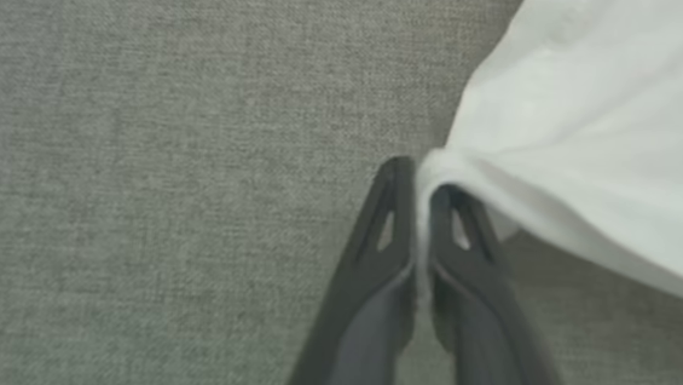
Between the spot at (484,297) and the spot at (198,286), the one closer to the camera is the spot at (484,297).
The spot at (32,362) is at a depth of 0.127 m.
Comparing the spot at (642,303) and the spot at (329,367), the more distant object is the spot at (642,303).
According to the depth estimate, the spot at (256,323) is 0.127 m from the camera.
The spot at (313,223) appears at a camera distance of 0.132 m.
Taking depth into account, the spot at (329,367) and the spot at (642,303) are 0.087 m apart.
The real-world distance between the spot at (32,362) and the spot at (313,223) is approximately 0.063 m.
